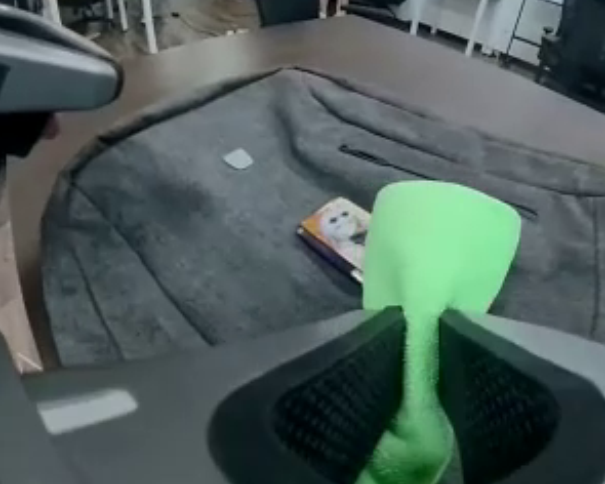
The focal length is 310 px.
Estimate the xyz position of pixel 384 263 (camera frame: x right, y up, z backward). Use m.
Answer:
(0.031, -0.009, -0.119)

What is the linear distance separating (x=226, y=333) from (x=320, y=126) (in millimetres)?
186

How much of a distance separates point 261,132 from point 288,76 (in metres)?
0.071

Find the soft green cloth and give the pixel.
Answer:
(437,238)

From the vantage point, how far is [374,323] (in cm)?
9.6

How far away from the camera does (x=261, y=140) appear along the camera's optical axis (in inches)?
11.19

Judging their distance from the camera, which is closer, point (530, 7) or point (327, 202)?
point (327, 202)

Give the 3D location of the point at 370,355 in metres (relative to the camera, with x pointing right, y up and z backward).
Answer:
(0.018, -0.034, -0.091)

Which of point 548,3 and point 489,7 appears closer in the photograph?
point 548,3

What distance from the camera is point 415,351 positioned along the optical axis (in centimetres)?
10.3

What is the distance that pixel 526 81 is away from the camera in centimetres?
45.7

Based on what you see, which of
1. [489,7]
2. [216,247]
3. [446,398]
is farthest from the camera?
[489,7]

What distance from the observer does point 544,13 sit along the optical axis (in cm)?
171.6

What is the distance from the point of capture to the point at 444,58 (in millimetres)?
512

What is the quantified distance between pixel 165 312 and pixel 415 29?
11.846 feet

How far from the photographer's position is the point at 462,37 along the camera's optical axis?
104.08 inches

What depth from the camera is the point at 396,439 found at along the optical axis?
10.7 centimetres

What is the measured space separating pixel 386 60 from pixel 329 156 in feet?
1.257
